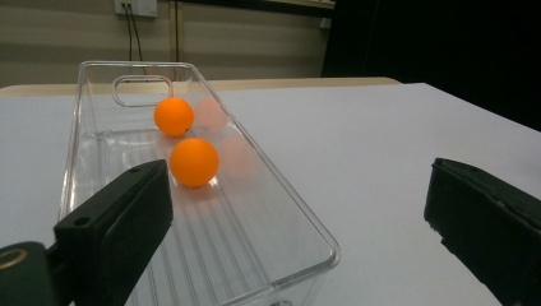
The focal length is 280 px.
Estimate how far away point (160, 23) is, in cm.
129.7
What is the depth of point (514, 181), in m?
0.33
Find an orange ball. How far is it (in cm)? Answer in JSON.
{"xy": [194, 160], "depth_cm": 21.2}
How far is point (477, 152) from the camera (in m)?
0.39
